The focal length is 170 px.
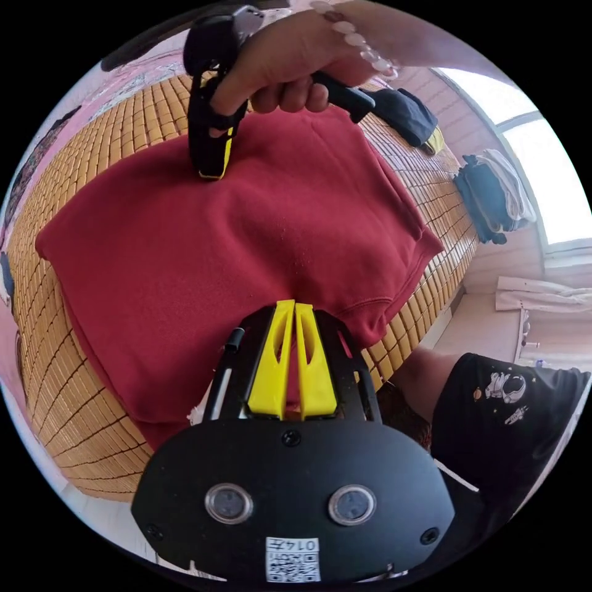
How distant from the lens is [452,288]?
0.951 ft

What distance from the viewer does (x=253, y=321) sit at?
0.331 ft

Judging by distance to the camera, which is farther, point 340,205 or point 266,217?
point 340,205

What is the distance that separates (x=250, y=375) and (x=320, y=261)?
11.9 centimetres

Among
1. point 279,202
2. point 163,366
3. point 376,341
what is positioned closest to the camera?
point 163,366

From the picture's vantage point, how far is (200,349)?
0.410ft

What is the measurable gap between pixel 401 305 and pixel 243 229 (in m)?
0.217

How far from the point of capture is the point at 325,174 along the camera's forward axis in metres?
0.160

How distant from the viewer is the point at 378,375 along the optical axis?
20.9 centimetres

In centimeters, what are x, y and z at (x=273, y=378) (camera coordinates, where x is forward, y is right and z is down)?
(7.1, -1.1, 3.3)

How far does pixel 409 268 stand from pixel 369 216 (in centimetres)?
10.4

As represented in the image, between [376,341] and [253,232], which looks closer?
[253,232]

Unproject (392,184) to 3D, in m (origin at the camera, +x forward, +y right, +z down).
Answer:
(0.189, 0.134, -0.166)

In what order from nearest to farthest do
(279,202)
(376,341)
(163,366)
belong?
(163,366)
(279,202)
(376,341)

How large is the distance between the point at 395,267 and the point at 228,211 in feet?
0.630

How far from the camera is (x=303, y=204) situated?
0.498 ft

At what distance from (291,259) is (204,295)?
0.080 metres

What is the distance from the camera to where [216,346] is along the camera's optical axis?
0.130 meters

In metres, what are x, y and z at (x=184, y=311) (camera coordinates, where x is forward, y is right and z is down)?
(0.122, -0.091, 0.008)

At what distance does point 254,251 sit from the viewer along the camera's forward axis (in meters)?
0.142

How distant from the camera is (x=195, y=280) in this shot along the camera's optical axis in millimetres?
124

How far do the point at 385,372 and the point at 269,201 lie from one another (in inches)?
9.87
